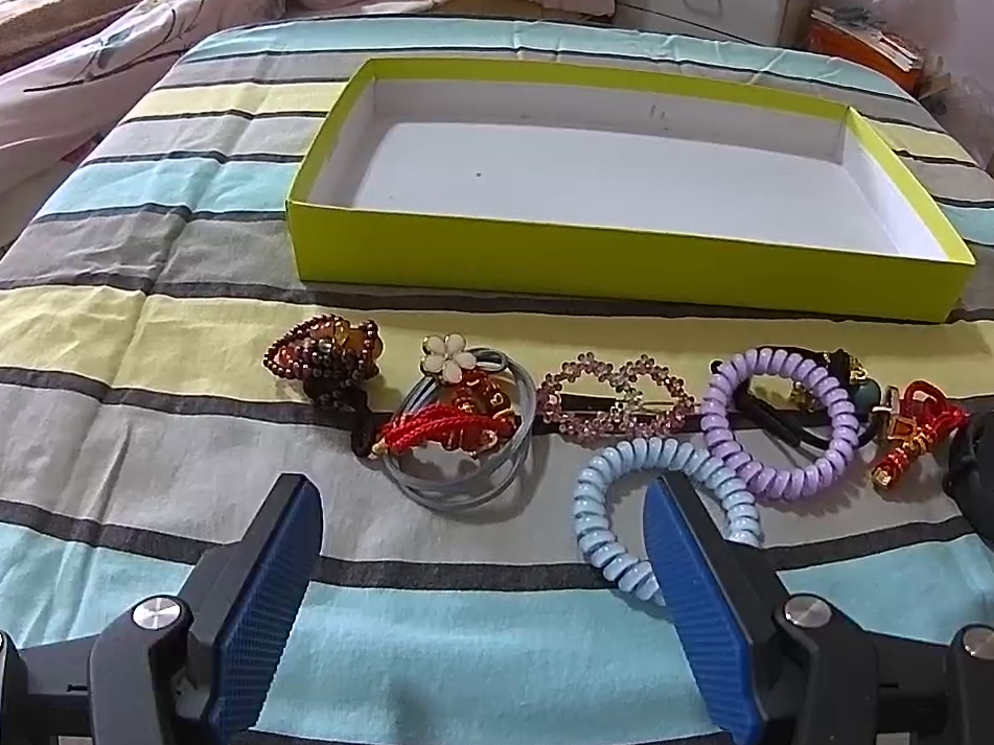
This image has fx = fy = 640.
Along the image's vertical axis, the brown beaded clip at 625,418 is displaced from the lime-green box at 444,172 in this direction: down.
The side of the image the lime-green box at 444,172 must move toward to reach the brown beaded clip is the right.
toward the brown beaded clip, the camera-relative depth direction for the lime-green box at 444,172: closer
